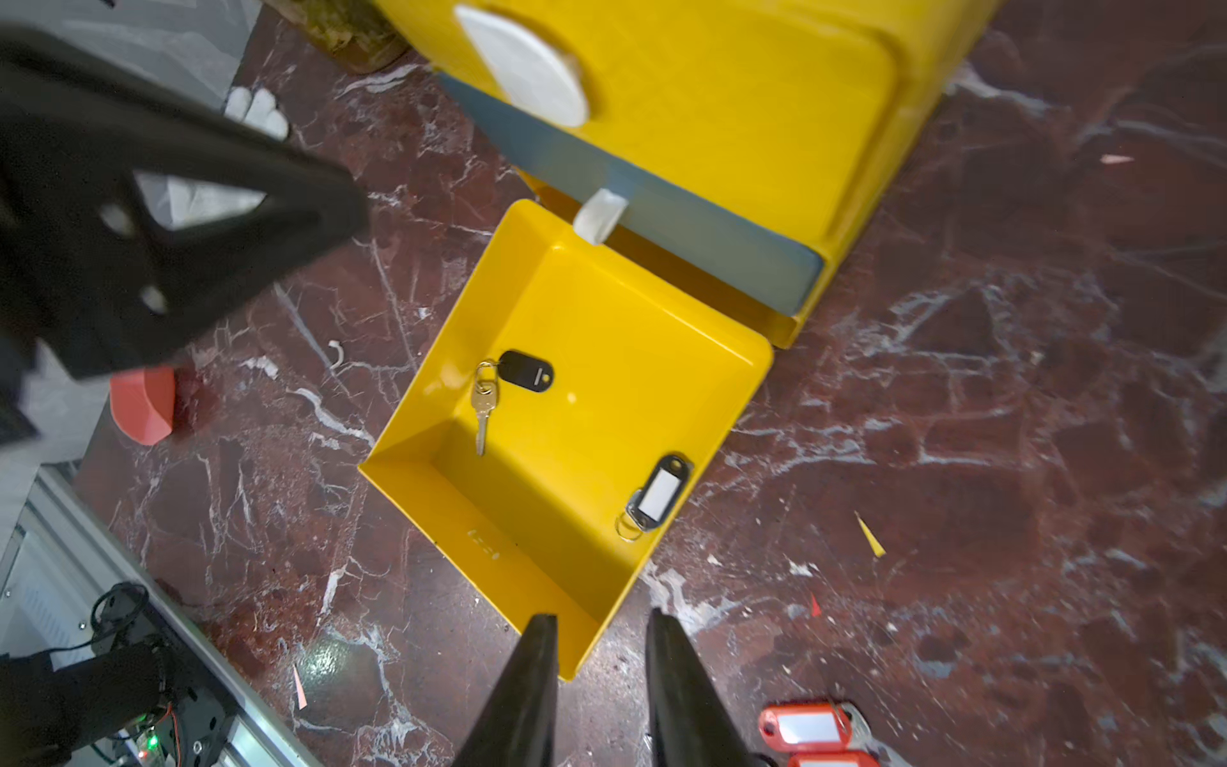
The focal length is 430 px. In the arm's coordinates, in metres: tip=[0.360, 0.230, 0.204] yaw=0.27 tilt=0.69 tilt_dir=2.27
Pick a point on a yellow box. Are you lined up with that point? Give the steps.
Yellow box: pixel (658, 365)
Spot straight below the gripper: (699, 517)
Offset right in the image ~ -0.024 m
Offset up in the image ~ 0.093 m
Image right, in the arm's axes = (cos(yaw), sin(yaw)) = (cos(0.27), sin(0.27)) = (0.964, 0.267)
Image up, in the arm's axes = (-sin(yaw), cos(yaw)) = (-0.267, 0.964)
Move = offset right * image right + offset up * image up = -0.024 * (0.964, 0.267) + 0.093 * (-0.267, 0.964) = (-0.048, 0.083) m
Target = tip + move = (0.360, 0.230) + (-0.048, 0.083) = (0.312, 0.313) m
Distance to move = sqrt((-0.048)**2 + 0.083**2) = 0.096 m
Lined up (within 0.02 m)? 0.096 >= 0.02, so no
